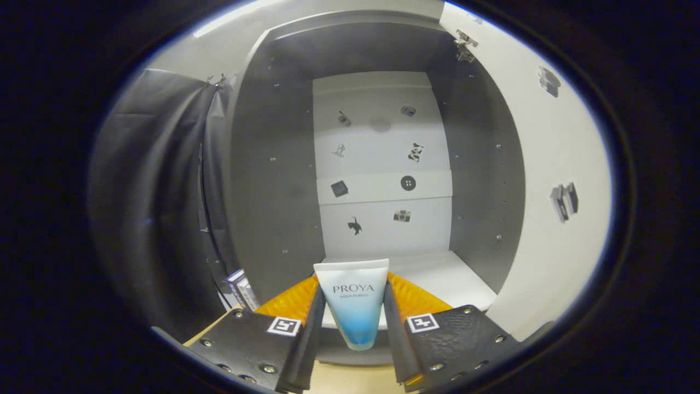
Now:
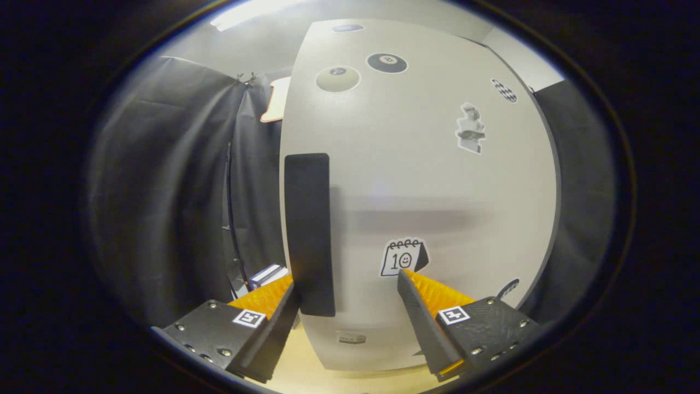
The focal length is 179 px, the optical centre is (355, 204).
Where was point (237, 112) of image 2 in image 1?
[207, 114]
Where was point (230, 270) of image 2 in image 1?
[215, 272]
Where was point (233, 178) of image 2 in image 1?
[207, 180]
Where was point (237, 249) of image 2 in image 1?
[217, 250]
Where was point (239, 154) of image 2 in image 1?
[210, 155]
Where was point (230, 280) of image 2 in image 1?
[216, 283]
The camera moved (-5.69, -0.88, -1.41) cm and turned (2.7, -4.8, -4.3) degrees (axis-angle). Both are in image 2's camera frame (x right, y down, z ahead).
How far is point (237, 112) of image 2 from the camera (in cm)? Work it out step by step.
In image 1: (207, 114)
Lens distortion: too large to triangulate
Depth by eye ≈ 65.2 cm
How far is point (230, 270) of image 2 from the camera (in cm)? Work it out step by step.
In image 1: (215, 272)
Lens distortion: too large to triangulate
Depth by eye ≈ 69.9 cm
